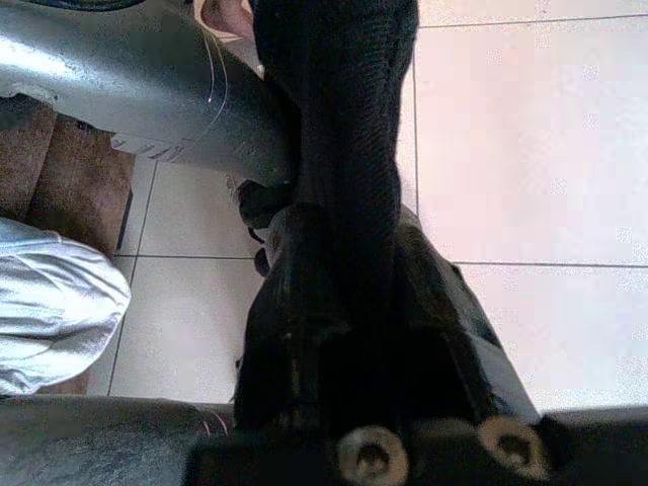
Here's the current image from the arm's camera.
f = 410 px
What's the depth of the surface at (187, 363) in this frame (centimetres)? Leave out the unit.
73.2
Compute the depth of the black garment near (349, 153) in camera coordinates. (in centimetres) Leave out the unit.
6.2
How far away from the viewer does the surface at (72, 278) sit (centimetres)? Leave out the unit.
63.2
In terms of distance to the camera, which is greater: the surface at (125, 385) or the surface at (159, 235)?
surface at (159, 235)
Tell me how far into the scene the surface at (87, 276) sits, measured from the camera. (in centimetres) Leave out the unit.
65.7
